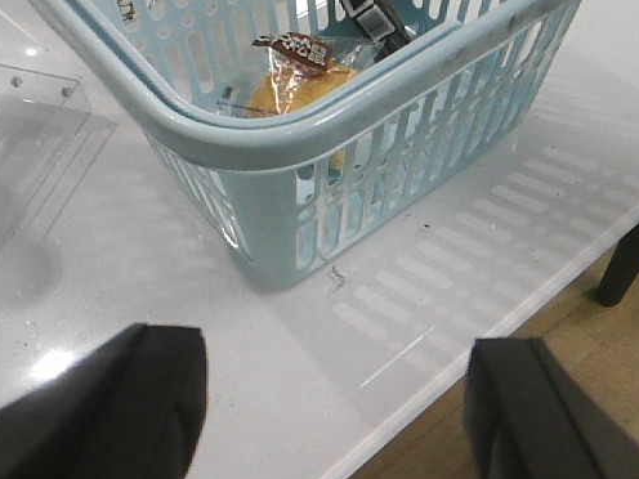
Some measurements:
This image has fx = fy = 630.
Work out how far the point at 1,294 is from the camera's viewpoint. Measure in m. 0.434
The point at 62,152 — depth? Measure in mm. 501
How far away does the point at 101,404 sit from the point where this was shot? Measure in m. 0.091
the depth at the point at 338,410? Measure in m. 0.386
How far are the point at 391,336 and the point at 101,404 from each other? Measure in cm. 33.1
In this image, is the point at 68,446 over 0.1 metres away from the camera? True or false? False
